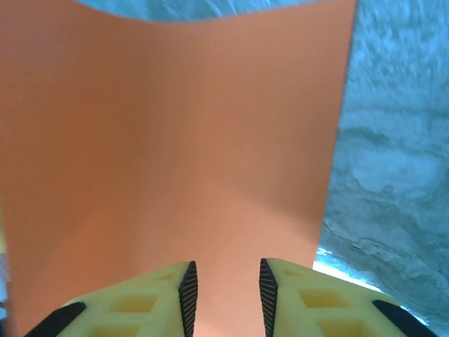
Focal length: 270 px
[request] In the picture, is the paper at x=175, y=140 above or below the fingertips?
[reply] Above.
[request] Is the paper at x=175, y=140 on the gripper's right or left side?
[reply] Left.
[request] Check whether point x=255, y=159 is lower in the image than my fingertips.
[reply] No.
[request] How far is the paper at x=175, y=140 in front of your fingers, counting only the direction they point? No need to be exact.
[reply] 7 cm.
